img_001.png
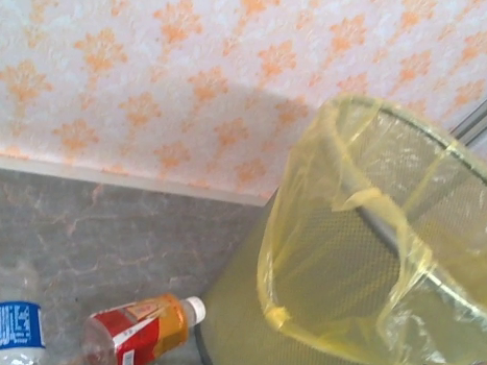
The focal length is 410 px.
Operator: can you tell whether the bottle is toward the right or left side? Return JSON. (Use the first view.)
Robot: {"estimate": "left"}
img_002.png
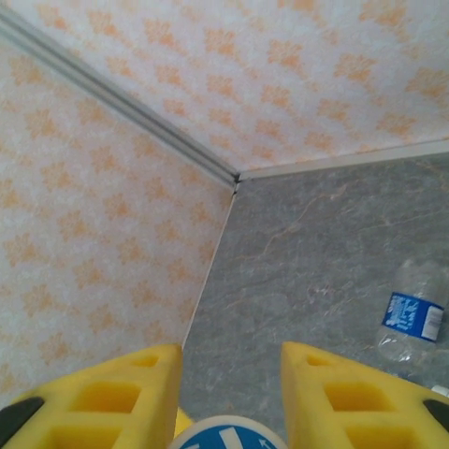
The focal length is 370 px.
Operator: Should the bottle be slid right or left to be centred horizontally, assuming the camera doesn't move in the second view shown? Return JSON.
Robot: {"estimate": "left"}
